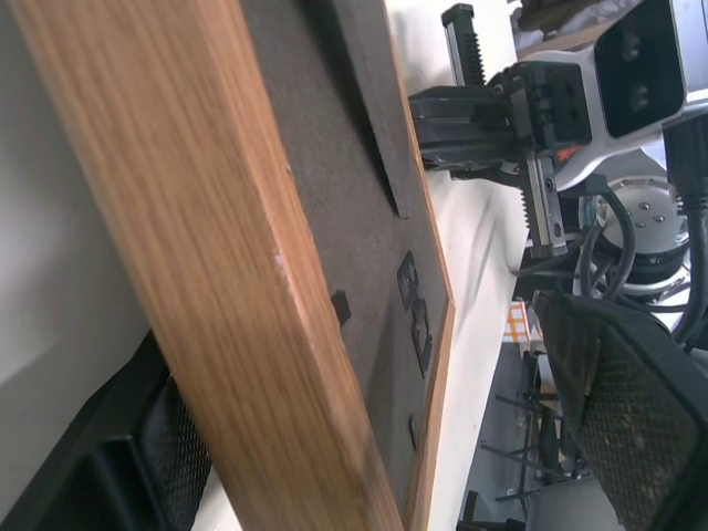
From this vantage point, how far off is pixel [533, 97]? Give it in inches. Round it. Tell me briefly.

Somewhere near 7 inches.

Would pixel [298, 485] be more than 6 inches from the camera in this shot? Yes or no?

no

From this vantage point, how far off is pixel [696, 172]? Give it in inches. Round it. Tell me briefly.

6 inches, roughly.

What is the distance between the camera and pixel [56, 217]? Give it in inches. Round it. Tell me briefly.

The camera is 3 inches from pixel [56, 217].

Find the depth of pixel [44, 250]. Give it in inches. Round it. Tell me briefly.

Its depth is about 3 inches.

